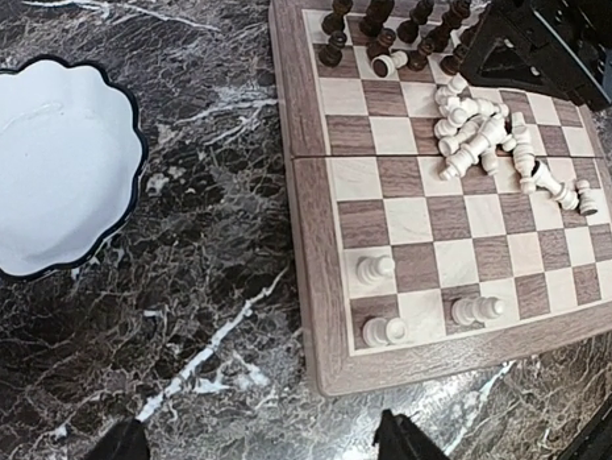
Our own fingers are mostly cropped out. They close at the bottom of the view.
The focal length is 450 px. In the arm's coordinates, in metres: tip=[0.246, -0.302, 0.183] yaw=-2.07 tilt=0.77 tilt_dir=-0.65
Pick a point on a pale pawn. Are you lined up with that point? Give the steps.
Pale pawn: pixel (373, 269)
Where the gripper would land, going straight down: (220, 390)
Error right in the picture ≈ 0.081 m
Error up in the picture ≈ 0.066 m
Picture right, in the arm's axes = (cos(yaw), sin(yaw)) = (cos(-2.07), sin(-2.07)) = (-0.479, -0.878)
Picture up, in the arm's axes = (-sin(yaw), cos(yaw)) = (0.878, -0.479)
Move = error right × picture right + error up × picture up = 0.081 × (-0.479, -0.878) + 0.066 × (0.878, -0.479) = (0.019, -0.103) m
New position = tip + move = (0.246, -0.302) + (0.019, -0.103) = (0.265, -0.405) m
Length of the move = √(0.019² + (-0.103)²) = 0.105 m
Lined up (within 0.02 m)? 0.105 ≥ 0.02, so no
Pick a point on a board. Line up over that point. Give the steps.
Board: pixel (370, 197)
Where the gripper would land, going straight down: (220, 390)
Error right in the picture ≈ 0.090 m
Error up in the picture ≈ 0.114 m
Picture right, in the arm's axes = (cos(yaw), sin(yaw)) = (cos(-2.07), sin(-2.07)) = (-0.479, -0.878)
Picture up, in the arm's axes = (-sin(yaw), cos(yaw)) = (0.878, -0.479)
Move = error right × picture right + error up × picture up = 0.090 × (-0.479, -0.878) + 0.114 × (0.878, -0.479) = (0.057, -0.134) m
New position = tip + move = (0.246, -0.302) + (0.057, -0.134) = (0.303, -0.436) m
Length of the move = √(0.057² + (-0.134)²) = 0.146 m
Lined up before the move (within 0.02 m)? 0.146 ≥ 0.02, so no
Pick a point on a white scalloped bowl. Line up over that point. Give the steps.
White scalloped bowl: pixel (36, 166)
Where the gripper would land, going straight down: (220, 390)
Error right in the picture ≈ -0.122 m
Error up in the picture ≈ 0.135 m
Picture right, in the arm's axes = (cos(yaw), sin(yaw)) = (cos(-2.07), sin(-2.07)) = (-0.479, -0.878)
Picture up, in the arm's axes = (-sin(yaw), cos(yaw)) = (0.878, -0.479)
Move = error right × picture right + error up × picture up = -0.122 × (-0.479, -0.878) + 0.135 × (0.878, -0.479) = (0.177, 0.042) m
New position = tip + move = (0.246, -0.302) + (0.177, 0.042) = (0.423, -0.260) m
Length of the move = √(0.177² + 0.042²) = 0.182 m
Lined up before the move (within 0.02 m)? 0.182 ≥ 0.02, so no
